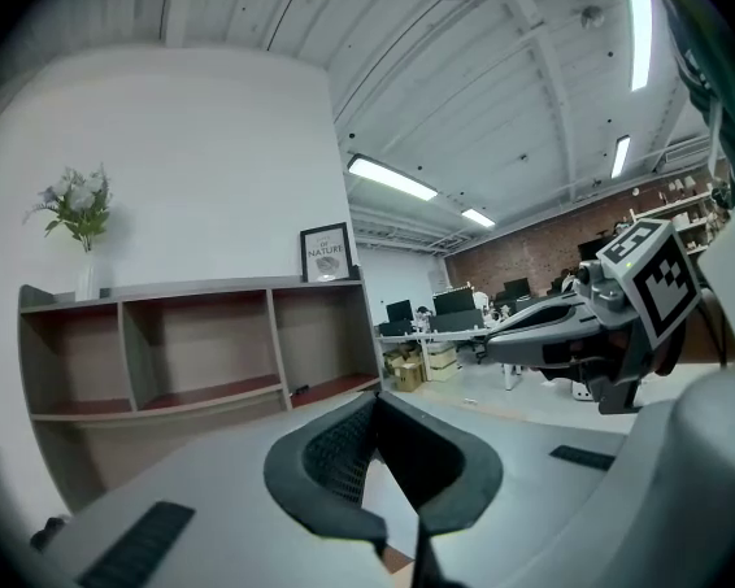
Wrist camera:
How far back from the lens is pixel 364,214 (feet)? Digits only.
=> 10.0
Estimate the extra distance from the camera to pixel 379,338 compared with pixel 491,377. Measure in feet. Digits only.
=> 5.0
Camera-to-pixel 386,252 range (feet)? Digits only.
=> 15.1
What's the camera's distance to pixel 431,326 (feet)? Digits only.
=> 9.4
What's the depth of pixel 487,144 in this frame (feet)? Digits only.
=> 6.3
Any idea how far pixel 491,377 is from pixel 386,252 (feet)? Digits only.
=> 11.1
depth of pixel 273,406
Measure in feet. Digits only.
=> 1.5
how far is pixel 431,326 from pixel 273,406 in real life
Measure in feet. Digits only.
=> 8.9
